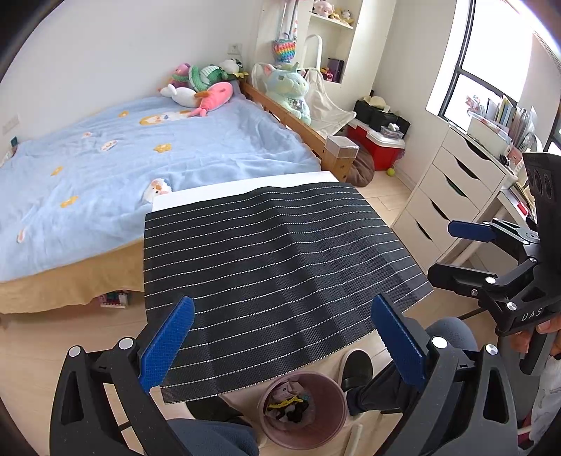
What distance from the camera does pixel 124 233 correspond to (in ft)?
1.283

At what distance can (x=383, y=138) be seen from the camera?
129.9 cm

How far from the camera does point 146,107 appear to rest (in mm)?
888

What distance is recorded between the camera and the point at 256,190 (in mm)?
388

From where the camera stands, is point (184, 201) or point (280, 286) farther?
point (184, 201)

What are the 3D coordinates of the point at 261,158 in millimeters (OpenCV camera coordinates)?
(-57, -207, 535)

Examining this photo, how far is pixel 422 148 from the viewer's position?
4.193 ft

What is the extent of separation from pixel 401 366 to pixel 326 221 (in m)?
0.312

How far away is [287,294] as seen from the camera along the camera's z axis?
27.0 cm

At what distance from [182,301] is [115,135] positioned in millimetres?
1036

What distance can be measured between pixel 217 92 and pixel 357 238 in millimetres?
1009

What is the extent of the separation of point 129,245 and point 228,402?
531 mm

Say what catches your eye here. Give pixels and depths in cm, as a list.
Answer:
- striped mat [274,267]: 29.4 cm
- white table [245,184]: 40.6 cm
- trash bin [303,410]: 49.3 cm
- bed [123,158]: 55.3 cm
- red cooler [377,149]: 134.9 cm

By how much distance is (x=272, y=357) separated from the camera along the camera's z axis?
21.5 centimetres

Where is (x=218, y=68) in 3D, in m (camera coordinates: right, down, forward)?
(-0.377, -0.987, 0.928)

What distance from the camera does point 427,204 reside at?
2.865 feet

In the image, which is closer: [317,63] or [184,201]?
[184,201]

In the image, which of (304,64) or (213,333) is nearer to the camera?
(213,333)
